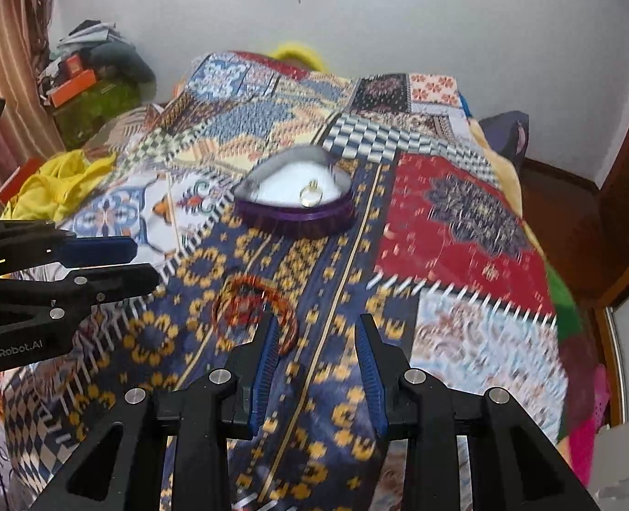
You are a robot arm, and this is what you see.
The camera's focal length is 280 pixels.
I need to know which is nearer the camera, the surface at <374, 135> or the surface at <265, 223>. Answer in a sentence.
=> It's the surface at <265, 223>.
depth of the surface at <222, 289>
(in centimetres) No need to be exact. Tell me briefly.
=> Approximately 20 centimetres.
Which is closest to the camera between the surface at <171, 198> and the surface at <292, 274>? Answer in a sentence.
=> It looks like the surface at <292, 274> is nearer.
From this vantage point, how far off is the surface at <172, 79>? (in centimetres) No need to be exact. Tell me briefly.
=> Depth: 131 centimetres.
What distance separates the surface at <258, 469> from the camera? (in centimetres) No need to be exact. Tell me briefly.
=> Maybe 11 centimetres.
